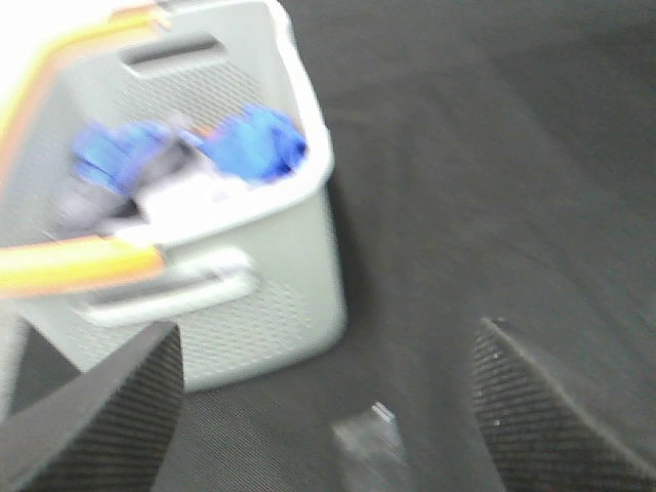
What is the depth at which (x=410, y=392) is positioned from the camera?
1.351ft

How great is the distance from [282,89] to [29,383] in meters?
0.405

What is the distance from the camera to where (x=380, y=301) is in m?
0.478

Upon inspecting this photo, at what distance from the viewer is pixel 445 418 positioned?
1.291 ft

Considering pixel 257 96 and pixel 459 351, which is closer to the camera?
pixel 459 351

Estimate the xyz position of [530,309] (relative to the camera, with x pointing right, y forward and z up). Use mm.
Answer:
(181, 451, -76)

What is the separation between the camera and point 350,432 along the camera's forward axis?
0.396 m

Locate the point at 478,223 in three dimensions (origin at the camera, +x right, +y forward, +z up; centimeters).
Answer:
(15.9, 53.1, 0.0)

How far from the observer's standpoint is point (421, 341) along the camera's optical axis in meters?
0.442

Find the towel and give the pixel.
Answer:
[190, 205]

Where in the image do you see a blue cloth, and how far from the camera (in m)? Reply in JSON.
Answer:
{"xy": [250, 145], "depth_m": 0.531}

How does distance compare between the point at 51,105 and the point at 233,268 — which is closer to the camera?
the point at 233,268

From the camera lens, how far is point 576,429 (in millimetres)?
77

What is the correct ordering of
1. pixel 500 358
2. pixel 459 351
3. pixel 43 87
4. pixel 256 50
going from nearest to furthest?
pixel 500 358 < pixel 459 351 < pixel 43 87 < pixel 256 50

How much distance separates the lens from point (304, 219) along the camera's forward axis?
0.329 metres

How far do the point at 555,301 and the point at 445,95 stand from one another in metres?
0.360

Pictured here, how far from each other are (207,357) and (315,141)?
18.8 centimetres

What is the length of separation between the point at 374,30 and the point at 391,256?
1.717 ft

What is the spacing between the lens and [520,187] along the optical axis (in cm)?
56.2
